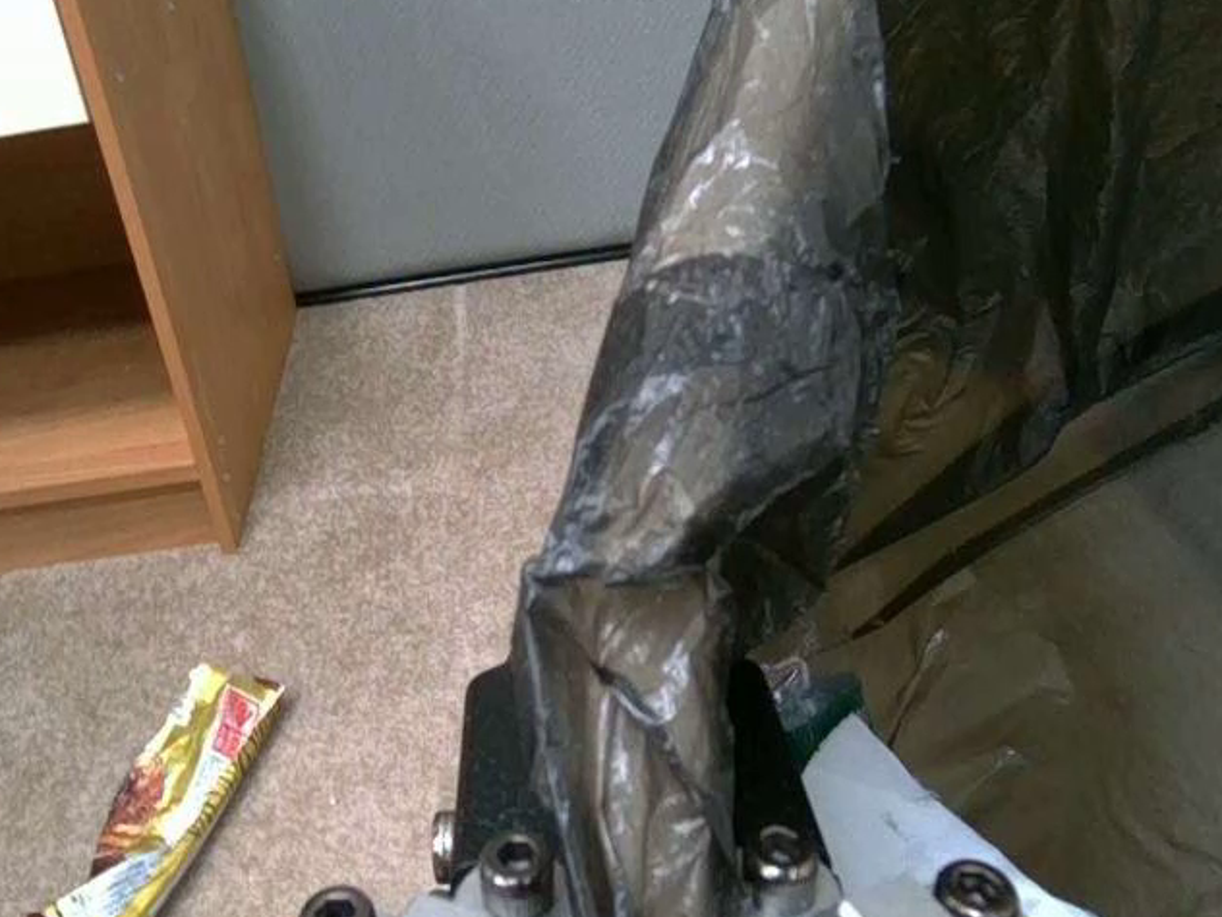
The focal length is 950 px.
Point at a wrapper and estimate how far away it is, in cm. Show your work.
Location: (190, 769)
Edges: (113, 806), (192, 858)
Span in the image = sqrt((192 - 113)^2 + (858 - 806)^2) = 95 px
Real span: about 5.5 cm
Distance = focal length * real span / span in the image = 950 * 5.5 / 95 = 55.0 cm
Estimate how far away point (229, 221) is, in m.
0.705
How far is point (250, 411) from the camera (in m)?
0.726
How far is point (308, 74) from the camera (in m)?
0.759
